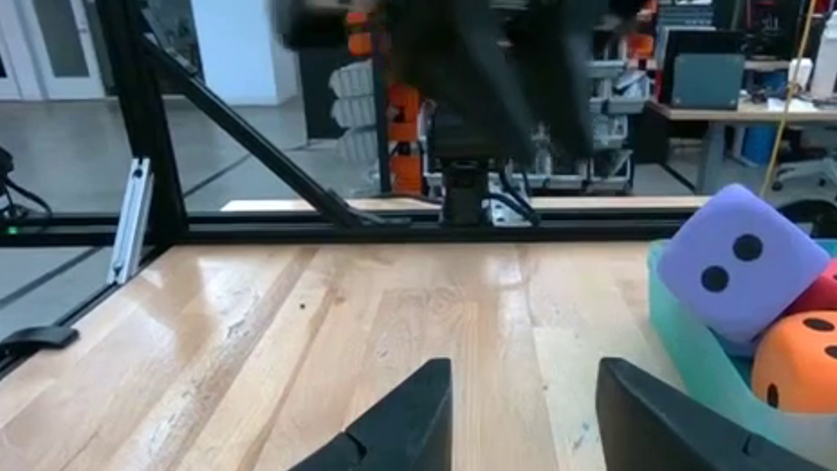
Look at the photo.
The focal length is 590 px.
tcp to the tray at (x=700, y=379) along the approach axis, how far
25.4 cm
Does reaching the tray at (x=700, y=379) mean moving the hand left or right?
Right
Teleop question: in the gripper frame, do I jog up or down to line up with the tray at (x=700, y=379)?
Down
